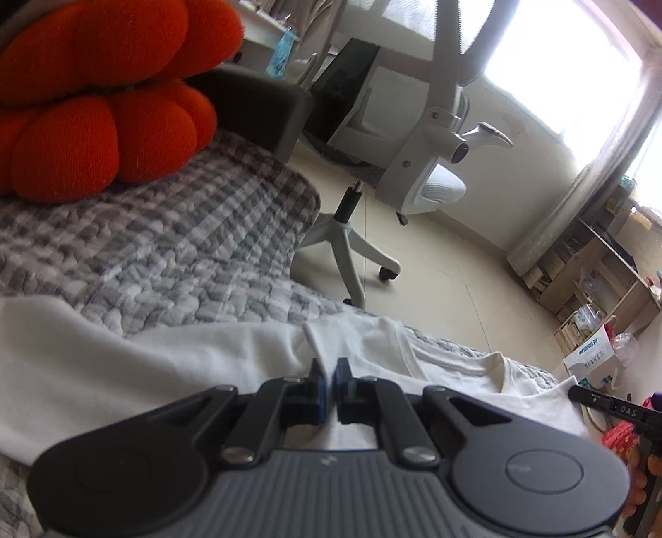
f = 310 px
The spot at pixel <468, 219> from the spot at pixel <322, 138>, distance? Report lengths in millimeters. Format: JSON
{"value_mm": 1765}
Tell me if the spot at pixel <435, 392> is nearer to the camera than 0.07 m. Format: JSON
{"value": false}
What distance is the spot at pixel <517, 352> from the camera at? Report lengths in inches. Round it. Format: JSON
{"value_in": 49}
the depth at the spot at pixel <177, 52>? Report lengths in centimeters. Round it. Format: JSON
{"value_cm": 23}
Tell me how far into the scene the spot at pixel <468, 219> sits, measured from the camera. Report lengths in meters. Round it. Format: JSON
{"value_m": 2.06}
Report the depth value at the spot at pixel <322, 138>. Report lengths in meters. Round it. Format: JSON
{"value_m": 0.64}
